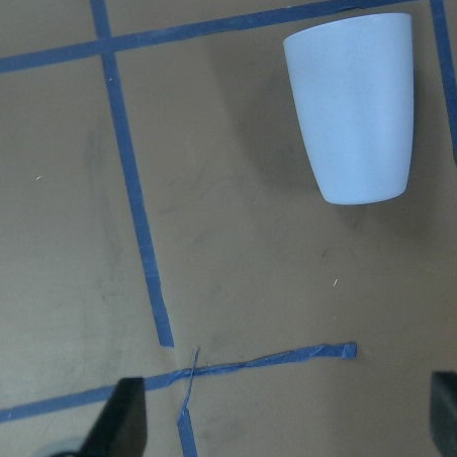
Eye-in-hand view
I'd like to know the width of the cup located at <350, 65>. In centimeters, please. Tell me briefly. For the cup located at <350, 65>, the width is 7.2 cm.
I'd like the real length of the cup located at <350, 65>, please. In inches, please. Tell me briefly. The actual length of the cup located at <350, 65> is close to 4.3 in.
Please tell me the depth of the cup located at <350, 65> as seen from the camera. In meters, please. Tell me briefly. In this image, the depth of the cup located at <350, 65> is roughly 0.273 m.
